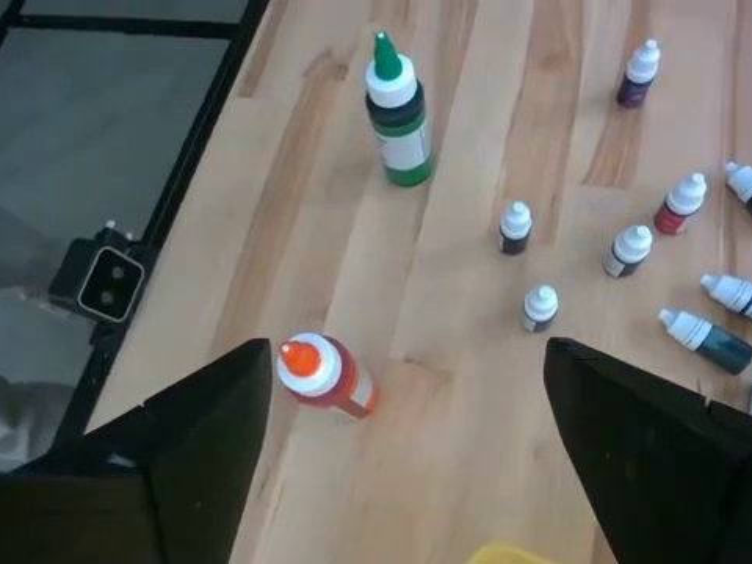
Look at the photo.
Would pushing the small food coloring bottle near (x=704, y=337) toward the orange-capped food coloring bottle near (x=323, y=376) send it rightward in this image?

No.

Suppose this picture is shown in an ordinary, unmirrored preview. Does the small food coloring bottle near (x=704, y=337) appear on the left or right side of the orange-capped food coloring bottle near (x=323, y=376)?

Right.

